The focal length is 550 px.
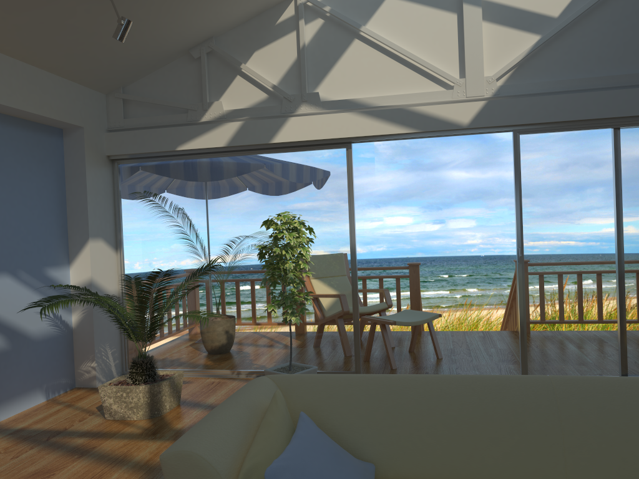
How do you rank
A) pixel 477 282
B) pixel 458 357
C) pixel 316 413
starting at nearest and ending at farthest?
pixel 316 413 < pixel 458 357 < pixel 477 282

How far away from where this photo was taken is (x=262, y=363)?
482 cm

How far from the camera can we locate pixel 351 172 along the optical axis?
4.60 m

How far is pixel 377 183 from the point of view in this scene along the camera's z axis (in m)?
11.0

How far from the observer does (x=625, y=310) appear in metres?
4.18

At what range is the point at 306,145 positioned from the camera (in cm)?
467

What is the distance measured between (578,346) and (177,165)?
144 inches

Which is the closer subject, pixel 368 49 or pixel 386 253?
pixel 368 49

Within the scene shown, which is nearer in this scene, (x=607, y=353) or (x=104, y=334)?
(x=607, y=353)

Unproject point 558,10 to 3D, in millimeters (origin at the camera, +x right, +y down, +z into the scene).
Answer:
(1835, -1754, 4244)

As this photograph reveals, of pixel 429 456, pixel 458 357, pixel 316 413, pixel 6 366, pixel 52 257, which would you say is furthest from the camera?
pixel 458 357

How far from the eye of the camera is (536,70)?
14.1ft

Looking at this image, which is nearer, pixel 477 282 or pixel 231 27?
pixel 231 27

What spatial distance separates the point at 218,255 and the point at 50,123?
1714 mm

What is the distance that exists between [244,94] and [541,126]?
2.43m

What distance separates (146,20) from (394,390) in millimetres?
3344

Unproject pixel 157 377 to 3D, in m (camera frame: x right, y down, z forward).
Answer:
(-1.18, 1.00, 4.02)

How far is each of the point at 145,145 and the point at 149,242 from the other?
864 mm

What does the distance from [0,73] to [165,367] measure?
272 centimetres

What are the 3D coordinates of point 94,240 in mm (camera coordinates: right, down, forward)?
(-1922, 8, 4729)

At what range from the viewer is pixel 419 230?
10948 millimetres

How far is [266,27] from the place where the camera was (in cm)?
471

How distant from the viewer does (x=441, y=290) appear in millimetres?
10919
